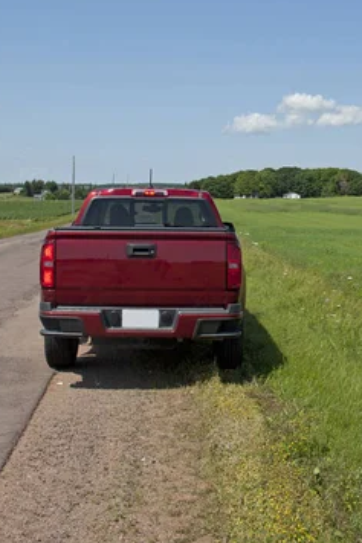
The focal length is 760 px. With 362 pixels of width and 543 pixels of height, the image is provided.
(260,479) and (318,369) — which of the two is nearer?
(260,479)

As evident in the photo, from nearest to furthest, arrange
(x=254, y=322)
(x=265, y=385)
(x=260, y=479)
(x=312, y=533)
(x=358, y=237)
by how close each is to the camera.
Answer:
1. (x=312, y=533)
2. (x=260, y=479)
3. (x=265, y=385)
4. (x=254, y=322)
5. (x=358, y=237)

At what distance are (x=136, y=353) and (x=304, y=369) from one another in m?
2.50

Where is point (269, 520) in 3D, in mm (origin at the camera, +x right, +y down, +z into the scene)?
(449, 1262, 3855)

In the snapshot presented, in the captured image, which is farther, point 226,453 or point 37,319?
point 37,319

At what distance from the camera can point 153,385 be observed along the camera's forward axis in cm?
730

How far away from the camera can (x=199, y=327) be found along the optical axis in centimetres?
692

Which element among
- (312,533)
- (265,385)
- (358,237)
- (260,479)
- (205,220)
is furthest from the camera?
(358,237)

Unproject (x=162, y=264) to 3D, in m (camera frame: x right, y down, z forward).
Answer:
(-0.16, -0.06, 6.90)

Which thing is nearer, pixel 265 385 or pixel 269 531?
pixel 269 531

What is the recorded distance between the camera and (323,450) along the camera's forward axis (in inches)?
196

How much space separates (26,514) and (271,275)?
12885mm

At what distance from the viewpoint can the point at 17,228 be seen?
52901 millimetres

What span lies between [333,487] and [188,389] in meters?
2.97

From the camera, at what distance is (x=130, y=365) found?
27.3 feet

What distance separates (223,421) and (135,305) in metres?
1.66

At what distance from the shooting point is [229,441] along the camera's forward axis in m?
5.20

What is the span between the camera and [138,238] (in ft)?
22.7

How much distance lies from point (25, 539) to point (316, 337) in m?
5.68

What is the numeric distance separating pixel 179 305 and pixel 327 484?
9.59 ft

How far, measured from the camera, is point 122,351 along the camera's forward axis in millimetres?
9073

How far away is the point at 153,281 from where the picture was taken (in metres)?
6.93

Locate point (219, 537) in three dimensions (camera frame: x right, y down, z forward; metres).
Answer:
(0.19, 1.34, 3.85)
